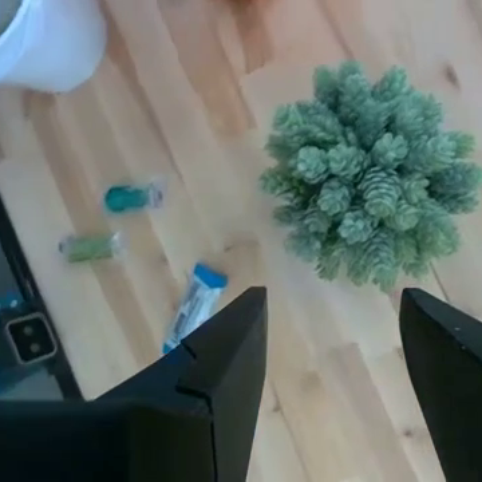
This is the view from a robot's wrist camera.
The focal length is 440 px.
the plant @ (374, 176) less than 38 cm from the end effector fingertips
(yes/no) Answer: yes
